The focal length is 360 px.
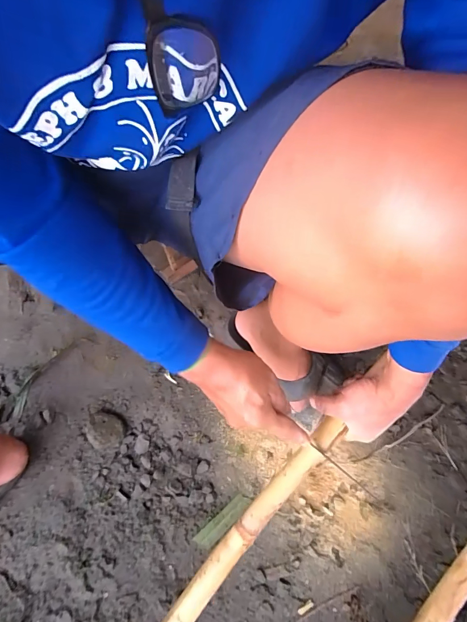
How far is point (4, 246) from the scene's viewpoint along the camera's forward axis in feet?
0.90

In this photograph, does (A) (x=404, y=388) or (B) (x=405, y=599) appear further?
(B) (x=405, y=599)

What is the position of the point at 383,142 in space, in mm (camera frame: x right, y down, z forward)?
(67, -75, 154)

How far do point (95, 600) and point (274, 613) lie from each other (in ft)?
0.84

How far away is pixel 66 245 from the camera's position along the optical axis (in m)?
0.29

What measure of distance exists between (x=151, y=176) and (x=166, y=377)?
1.257 feet

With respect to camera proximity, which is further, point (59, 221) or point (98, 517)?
point (98, 517)

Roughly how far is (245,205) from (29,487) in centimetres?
58.8

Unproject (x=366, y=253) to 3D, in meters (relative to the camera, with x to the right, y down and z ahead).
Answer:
(0.063, -0.028, 0.166)

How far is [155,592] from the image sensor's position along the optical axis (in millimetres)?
522

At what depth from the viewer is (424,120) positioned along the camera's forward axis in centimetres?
14.3

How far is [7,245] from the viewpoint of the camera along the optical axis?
274mm

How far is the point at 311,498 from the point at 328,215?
20.50 inches

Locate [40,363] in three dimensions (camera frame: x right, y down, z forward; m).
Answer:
(-0.348, 0.093, 0.660)

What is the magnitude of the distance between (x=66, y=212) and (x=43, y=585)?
549 millimetres

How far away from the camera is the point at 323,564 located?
1.730ft

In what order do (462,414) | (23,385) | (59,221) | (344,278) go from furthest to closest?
1. (23,385)
2. (462,414)
3. (59,221)
4. (344,278)

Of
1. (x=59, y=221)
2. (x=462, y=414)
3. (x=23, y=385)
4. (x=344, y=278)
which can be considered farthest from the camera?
(x=23, y=385)

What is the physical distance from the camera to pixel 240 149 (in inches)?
9.94

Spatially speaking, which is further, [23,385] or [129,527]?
[23,385]

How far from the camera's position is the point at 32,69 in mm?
184

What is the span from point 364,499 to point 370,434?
0.538 feet

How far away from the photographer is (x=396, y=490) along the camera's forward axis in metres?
0.55
